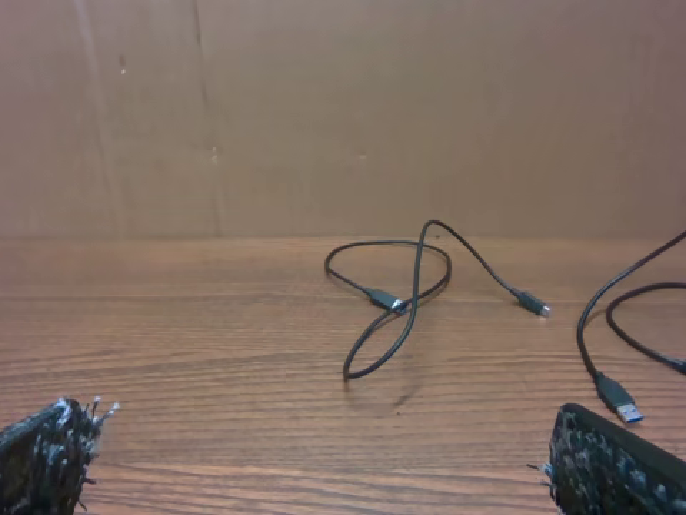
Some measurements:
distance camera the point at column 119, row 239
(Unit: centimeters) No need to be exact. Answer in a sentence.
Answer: In camera coordinates, the point at column 119, row 239 has a depth of 64 centimeters.
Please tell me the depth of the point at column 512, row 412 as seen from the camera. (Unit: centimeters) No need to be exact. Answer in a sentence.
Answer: The distance from the camera to the point at column 512, row 412 is 35 centimeters.
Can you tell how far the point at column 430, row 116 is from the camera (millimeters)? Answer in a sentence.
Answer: The point at column 430, row 116 lies at roughly 571 millimeters from the camera.
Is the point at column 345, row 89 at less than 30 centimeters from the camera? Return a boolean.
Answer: False
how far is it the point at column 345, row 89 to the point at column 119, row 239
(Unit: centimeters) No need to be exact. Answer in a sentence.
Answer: The point at column 119, row 239 lies at a distance from the point at column 345, row 89 of about 37 centimeters.
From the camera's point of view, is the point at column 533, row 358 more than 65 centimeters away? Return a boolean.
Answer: False
